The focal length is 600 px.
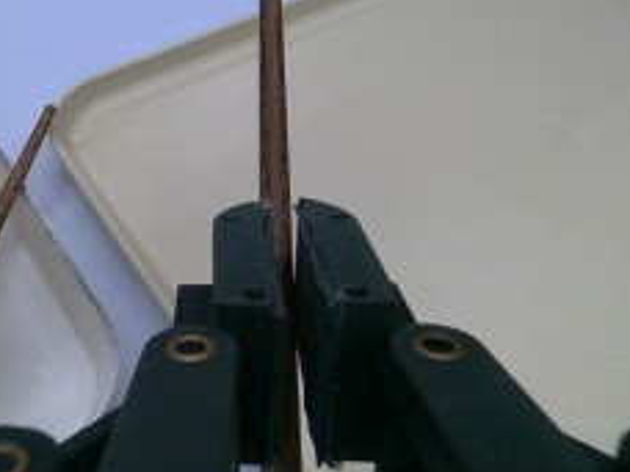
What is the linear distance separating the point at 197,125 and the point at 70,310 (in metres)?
0.10

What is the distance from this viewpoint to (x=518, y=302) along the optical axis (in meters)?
0.21

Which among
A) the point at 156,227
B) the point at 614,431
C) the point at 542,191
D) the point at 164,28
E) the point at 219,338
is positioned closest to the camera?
the point at 219,338

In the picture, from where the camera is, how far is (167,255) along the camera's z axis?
209 millimetres

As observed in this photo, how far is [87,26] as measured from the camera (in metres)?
0.30

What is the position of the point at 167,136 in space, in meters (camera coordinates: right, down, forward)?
(-0.063, -0.042, 0.247)

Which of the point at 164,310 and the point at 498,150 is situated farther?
the point at 498,150

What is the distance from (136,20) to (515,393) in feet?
0.97

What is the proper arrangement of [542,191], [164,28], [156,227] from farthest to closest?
[164,28], [542,191], [156,227]

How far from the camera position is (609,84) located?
298 millimetres

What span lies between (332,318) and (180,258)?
5.48 inches

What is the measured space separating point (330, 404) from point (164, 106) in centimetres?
20.8

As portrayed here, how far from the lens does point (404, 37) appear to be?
310mm

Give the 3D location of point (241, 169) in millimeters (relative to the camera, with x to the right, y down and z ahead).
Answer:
(-30, -27, 240)

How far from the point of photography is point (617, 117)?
283 millimetres

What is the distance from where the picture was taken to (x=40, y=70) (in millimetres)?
272

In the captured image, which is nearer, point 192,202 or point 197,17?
point 192,202

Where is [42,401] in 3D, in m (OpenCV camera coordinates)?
(-0.082, 0.050, 0.170)

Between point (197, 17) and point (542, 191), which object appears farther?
point (197, 17)

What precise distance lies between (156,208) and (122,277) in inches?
1.27

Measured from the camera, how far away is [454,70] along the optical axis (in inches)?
11.60

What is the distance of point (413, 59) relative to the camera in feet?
0.98
